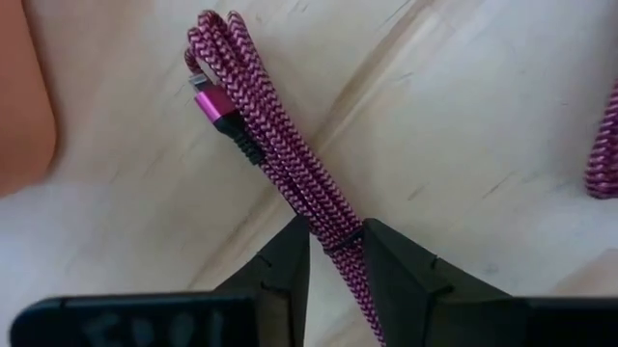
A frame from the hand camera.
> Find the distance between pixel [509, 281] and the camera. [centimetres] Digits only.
12.1
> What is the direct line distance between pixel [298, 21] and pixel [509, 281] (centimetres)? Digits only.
12.7
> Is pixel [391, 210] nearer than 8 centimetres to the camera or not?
no
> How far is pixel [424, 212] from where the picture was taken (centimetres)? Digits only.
12.0
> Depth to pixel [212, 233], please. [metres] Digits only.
0.135
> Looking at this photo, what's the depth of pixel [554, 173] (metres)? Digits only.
0.110
